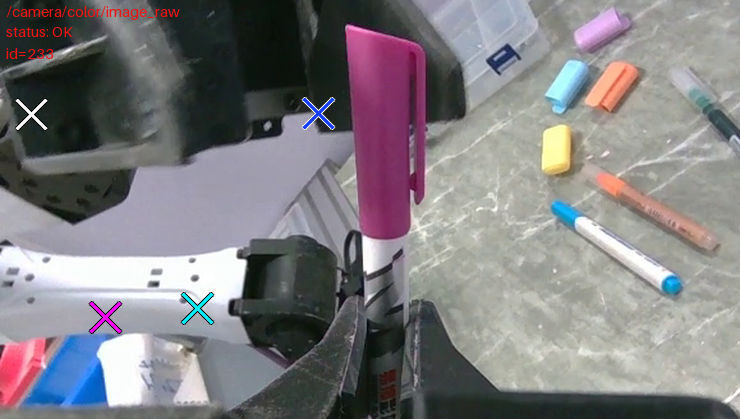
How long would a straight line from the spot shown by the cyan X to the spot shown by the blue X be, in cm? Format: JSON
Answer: {"value_cm": 27.6}
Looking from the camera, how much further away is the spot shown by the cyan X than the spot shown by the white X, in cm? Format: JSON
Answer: {"value_cm": 27.3}
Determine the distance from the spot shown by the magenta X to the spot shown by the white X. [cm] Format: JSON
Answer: {"value_cm": 32.5}
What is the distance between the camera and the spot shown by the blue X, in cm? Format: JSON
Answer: {"value_cm": 18.3}
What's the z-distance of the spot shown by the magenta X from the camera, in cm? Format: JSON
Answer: {"value_cm": 42.7}
